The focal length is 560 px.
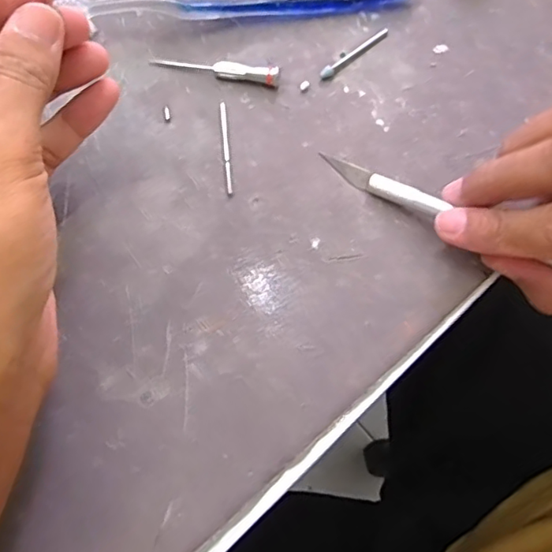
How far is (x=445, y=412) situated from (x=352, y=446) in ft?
1.307

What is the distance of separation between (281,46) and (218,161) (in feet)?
0.224

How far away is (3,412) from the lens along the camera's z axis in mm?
153

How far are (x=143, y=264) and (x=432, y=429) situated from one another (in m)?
0.438

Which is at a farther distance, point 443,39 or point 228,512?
point 443,39

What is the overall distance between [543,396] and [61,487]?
475 millimetres

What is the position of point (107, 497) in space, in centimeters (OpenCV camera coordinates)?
(-5.7, 7.2, 19.7)

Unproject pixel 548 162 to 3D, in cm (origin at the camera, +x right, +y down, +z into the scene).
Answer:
(8.9, -3.8, 18.2)

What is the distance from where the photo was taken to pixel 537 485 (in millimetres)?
472

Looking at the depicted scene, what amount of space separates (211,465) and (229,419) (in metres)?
0.016

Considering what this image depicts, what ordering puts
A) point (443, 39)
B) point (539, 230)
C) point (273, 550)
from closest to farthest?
point (539, 230) < point (443, 39) < point (273, 550)

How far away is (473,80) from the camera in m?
0.248

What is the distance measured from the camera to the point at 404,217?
0.228 meters

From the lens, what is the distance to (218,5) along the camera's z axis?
24.5cm

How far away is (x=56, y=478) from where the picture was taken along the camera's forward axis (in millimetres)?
197

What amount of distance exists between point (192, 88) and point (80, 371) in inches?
5.03

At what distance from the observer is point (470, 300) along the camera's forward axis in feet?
0.728

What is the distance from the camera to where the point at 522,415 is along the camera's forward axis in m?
0.553

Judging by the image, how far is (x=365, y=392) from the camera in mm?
209

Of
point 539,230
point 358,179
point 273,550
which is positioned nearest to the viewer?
point 539,230

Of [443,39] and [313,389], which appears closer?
[313,389]

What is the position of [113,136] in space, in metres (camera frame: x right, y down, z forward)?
(-0.071, -0.061, 0.232)

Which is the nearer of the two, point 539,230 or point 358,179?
point 539,230
